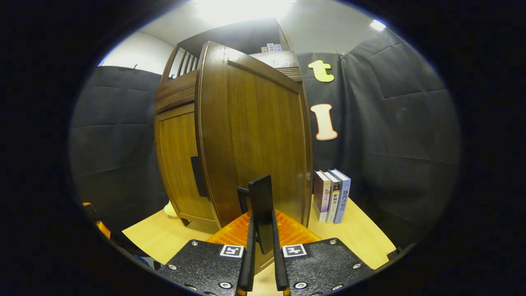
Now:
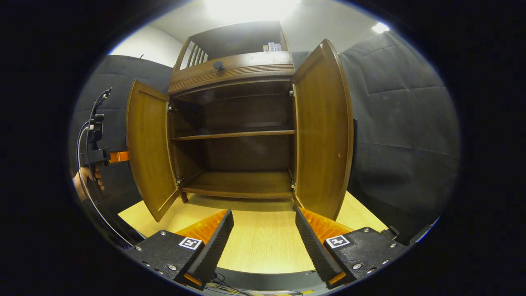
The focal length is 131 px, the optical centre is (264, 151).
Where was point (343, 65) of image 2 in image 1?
[351, 66]
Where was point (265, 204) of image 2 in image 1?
hidden
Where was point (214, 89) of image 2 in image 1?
hidden
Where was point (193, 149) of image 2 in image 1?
hidden
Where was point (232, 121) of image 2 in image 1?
hidden
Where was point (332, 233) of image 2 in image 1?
on the gripper
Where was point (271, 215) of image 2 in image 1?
hidden
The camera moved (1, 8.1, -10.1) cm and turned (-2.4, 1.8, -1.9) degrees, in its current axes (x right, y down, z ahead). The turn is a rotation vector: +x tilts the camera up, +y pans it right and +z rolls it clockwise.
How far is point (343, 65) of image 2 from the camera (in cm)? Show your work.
Match in image 1: (351, 66)
Lens distortion: too large to triangulate
Depth by eye ≈ 74.0 cm
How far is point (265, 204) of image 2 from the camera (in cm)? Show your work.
Match in image 1: hidden, so can't triangulate
Depth by eye ≈ 57.6 cm
